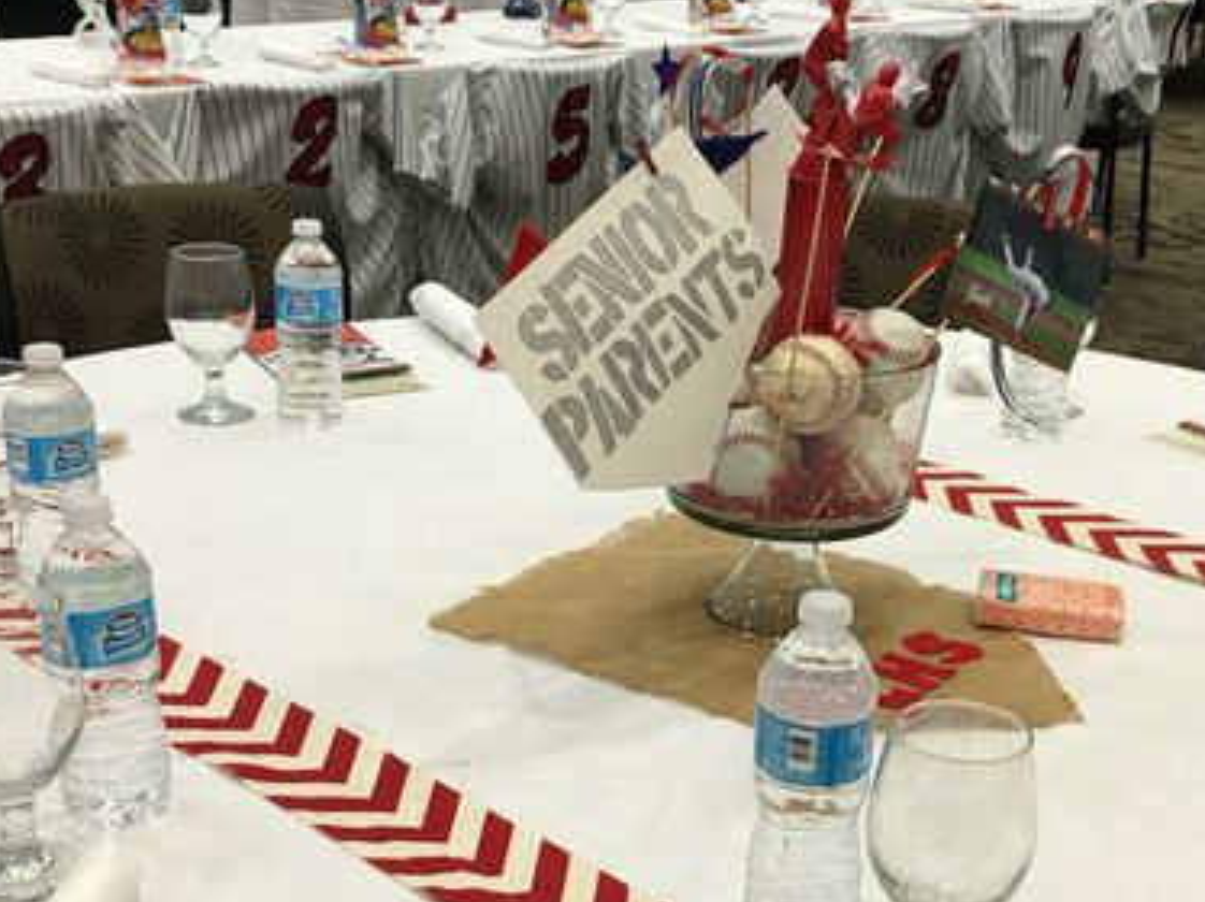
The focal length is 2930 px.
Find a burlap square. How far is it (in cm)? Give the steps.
Pixel: (713, 662)
Edge pixels: (443, 610), (1048, 668)
Apparent span = √((1048 − 443)² + (668 − 610)²) = 608 px
Actual span ≈ 39.0 cm
Distance = focal length × actual span ÷ apparent span = 2930 × 39.0 ÷ 608 = 187.9 cm
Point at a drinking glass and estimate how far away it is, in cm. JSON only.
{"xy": [948, 858], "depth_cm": 141.6}
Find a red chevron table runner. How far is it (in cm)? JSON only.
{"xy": [1167, 549], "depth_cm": 206.1}
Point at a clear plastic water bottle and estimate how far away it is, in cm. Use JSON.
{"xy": [810, 784], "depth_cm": 149.7}
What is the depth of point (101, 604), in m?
1.574
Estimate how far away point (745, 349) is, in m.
1.750
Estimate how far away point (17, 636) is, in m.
1.533
